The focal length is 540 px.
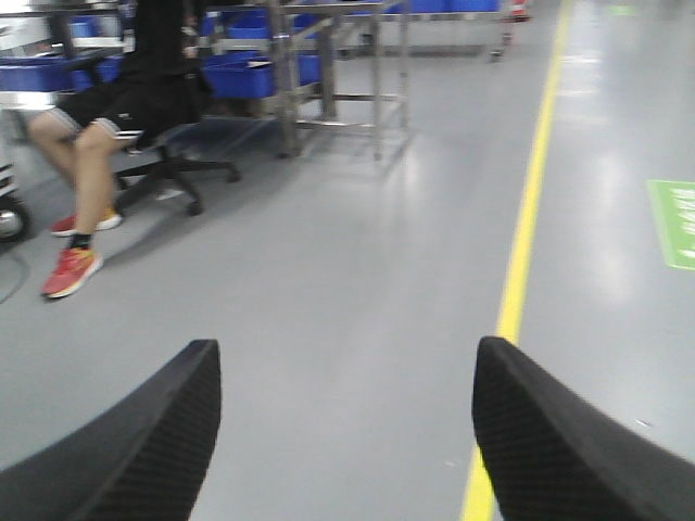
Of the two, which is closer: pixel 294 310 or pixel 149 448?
pixel 149 448

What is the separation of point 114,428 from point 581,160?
9.915 feet

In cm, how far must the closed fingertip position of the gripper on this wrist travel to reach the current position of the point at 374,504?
120.5

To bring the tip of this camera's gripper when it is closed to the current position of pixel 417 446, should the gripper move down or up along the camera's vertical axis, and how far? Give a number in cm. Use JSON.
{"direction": "down", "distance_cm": 47.5}

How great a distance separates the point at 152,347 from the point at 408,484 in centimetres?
86.9

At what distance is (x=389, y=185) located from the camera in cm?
251.9

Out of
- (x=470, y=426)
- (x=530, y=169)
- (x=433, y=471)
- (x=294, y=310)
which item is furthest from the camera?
(x=530, y=169)

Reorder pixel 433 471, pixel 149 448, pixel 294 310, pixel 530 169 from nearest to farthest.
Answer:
pixel 149 448 < pixel 433 471 < pixel 294 310 < pixel 530 169

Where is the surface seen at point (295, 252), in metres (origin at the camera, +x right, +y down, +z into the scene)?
(-0.189, 0.037, 2.002)

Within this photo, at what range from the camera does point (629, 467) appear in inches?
2.72

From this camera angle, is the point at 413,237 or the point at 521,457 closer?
the point at 521,457

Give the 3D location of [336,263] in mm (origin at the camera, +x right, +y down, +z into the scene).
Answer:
(-38, 76, 1964)

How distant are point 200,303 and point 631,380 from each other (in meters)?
1.31

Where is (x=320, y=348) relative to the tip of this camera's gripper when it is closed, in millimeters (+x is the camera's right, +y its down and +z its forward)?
(-75, 284, 1454)

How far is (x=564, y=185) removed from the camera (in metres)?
2.55

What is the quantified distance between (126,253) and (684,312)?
1924mm

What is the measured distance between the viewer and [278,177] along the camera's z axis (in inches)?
104.45

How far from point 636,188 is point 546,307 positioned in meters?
1.13

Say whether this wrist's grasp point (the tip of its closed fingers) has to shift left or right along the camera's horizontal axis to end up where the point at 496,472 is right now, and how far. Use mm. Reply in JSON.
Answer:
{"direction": "right", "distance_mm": 29}

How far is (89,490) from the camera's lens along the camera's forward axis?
6.5 cm

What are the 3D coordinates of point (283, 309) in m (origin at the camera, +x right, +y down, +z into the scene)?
(-0.198, 0.214, 1.698)

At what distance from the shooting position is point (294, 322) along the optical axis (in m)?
1.65

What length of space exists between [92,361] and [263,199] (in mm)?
1052

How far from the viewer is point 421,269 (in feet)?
6.24

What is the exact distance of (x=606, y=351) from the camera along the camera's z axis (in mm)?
1609

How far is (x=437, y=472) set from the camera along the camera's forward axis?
128.9 cm

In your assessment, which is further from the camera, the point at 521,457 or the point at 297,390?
the point at 297,390
